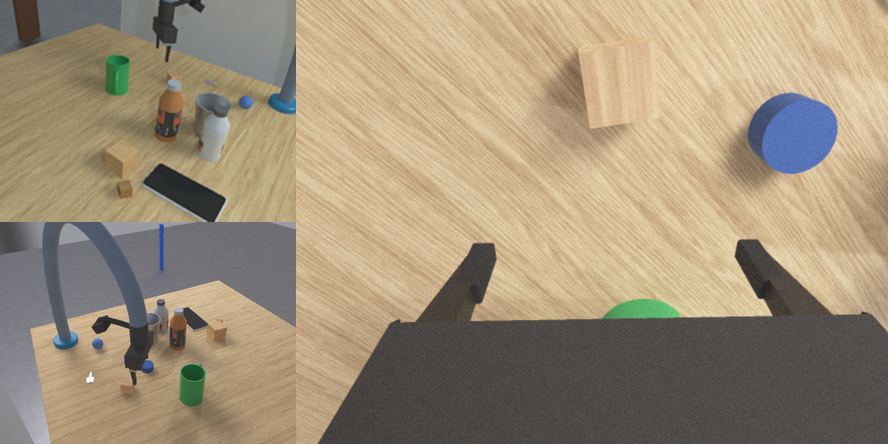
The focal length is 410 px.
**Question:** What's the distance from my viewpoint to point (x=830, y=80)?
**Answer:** about 8.9 in

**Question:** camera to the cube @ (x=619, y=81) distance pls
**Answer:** about 7.5 in

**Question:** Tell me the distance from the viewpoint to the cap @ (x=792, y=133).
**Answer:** about 8.6 in

